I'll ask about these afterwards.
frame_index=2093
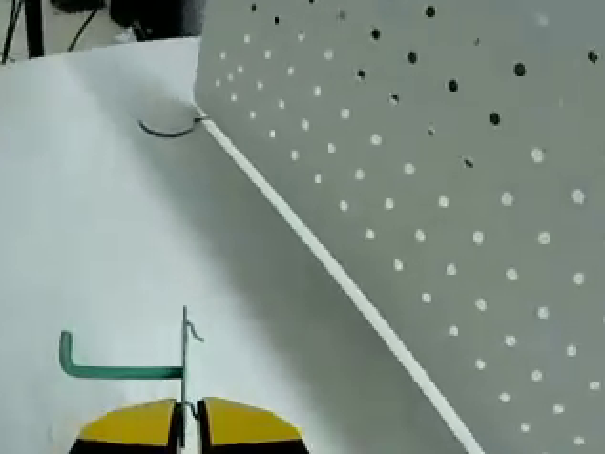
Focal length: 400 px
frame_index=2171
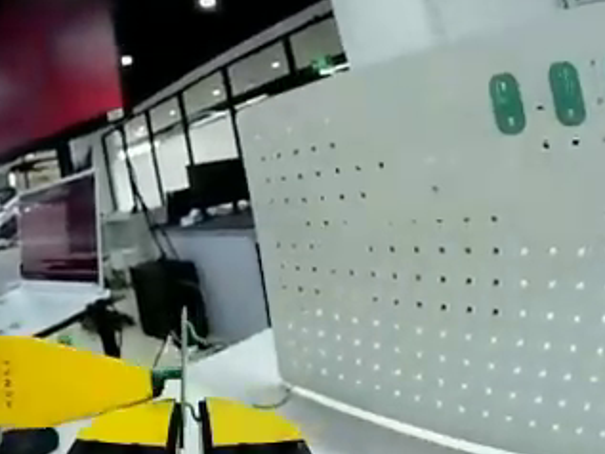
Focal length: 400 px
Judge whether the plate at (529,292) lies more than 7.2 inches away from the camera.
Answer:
Yes.
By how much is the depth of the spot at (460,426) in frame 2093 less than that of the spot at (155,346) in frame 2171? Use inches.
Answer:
93.5 inches.
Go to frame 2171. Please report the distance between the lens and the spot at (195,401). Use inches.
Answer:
20.1 inches.
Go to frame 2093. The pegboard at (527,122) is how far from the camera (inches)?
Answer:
6.0 inches.
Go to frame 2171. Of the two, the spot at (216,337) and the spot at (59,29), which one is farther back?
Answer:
The spot at (216,337).
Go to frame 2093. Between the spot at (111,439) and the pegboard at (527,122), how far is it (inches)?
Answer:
7.3 inches.
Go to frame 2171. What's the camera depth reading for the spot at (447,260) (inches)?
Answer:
13.3 inches.
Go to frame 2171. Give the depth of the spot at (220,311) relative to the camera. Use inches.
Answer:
100.9 inches.
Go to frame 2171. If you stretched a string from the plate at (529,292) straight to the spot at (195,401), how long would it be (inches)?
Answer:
17.2 inches.
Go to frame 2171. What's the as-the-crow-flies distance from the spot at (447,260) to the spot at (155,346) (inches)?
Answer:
104.6 inches.
